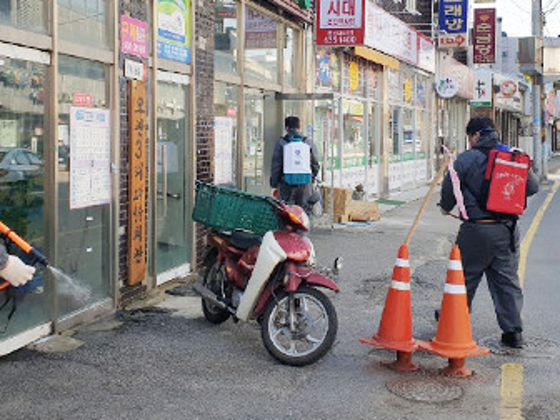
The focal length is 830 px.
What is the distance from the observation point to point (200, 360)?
6117 mm

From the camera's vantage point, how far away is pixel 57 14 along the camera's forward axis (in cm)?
659

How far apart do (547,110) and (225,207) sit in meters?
51.4

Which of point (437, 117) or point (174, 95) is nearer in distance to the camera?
point (174, 95)

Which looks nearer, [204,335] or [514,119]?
[204,335]

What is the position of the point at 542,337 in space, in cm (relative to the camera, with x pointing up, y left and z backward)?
(-106, -218, -696)

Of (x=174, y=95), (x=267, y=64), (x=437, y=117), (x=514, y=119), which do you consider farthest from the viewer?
(x=514, y=119)

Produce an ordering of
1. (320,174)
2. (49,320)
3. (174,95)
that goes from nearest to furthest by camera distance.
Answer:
(49,320) → (174,95) → (320,174)

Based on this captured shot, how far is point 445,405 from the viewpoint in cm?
519

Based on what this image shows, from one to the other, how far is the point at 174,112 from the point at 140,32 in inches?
47.1

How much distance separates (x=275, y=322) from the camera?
19.8ft

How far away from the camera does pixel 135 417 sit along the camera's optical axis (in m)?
4.90

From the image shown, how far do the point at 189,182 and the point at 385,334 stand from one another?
3.96m

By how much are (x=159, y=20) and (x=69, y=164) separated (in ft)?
7.46

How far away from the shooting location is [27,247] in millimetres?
3779

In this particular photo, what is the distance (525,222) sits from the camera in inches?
631

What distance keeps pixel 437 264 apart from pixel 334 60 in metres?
6.94

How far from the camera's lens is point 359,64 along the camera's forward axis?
18508mm

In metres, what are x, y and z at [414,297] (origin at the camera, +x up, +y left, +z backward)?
(-0.89, -1.37, -8.54)

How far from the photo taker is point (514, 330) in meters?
6.58

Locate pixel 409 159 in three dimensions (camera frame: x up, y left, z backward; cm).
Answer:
(147, -372, -2399)

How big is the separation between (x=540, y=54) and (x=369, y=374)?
27.1 m

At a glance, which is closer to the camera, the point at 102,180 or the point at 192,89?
the point at 102,180
